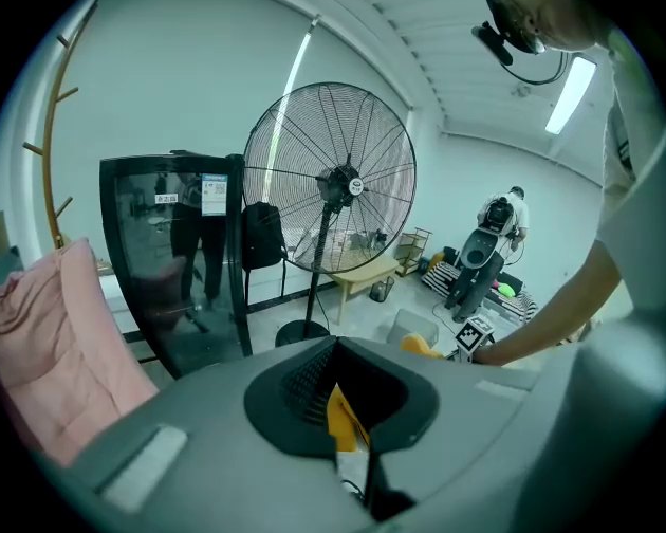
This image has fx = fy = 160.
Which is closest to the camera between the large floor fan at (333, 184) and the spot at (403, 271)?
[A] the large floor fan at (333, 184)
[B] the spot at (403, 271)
[A] the large floor fan at (333, 184)
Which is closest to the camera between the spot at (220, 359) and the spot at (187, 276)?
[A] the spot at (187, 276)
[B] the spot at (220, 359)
[A] the spot at (187, 276)
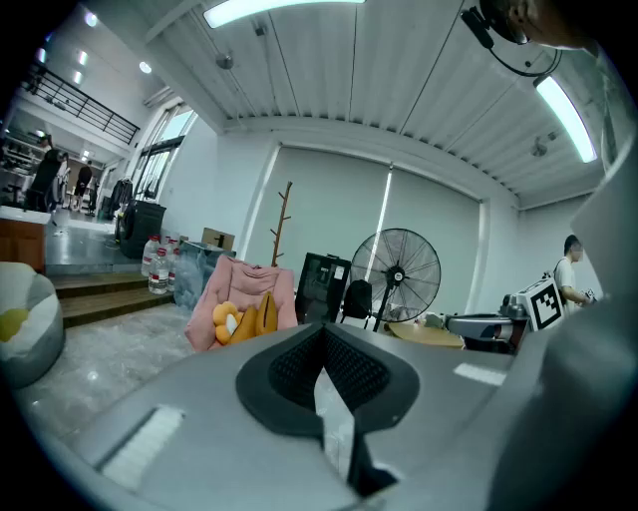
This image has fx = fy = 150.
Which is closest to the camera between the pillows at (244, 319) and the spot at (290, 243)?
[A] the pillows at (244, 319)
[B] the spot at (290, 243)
[A] the pillows at (244, 319)
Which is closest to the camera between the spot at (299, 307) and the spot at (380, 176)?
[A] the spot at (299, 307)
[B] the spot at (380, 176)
[A] the spot at (299, 307)
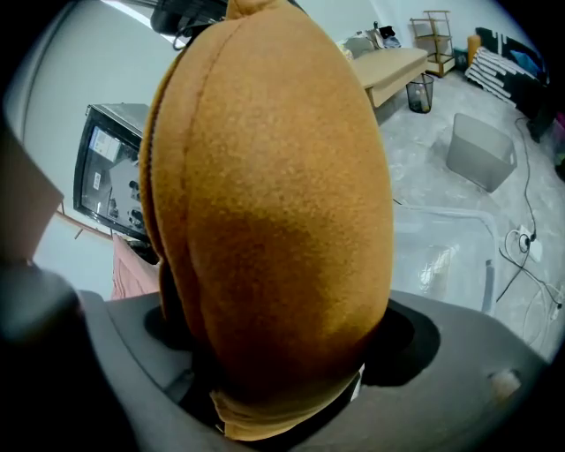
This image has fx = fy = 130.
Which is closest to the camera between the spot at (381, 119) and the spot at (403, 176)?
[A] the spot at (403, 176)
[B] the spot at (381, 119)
[A] the spot at (403, 176)
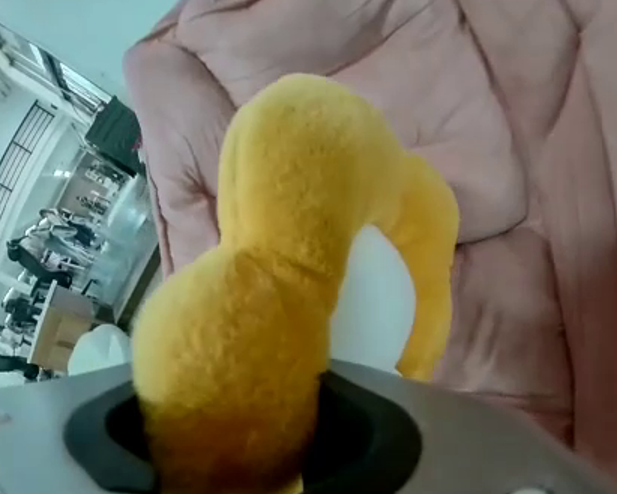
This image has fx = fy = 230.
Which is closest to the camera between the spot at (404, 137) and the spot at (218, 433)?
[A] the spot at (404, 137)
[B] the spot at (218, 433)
[B] the spot at (218, 433)
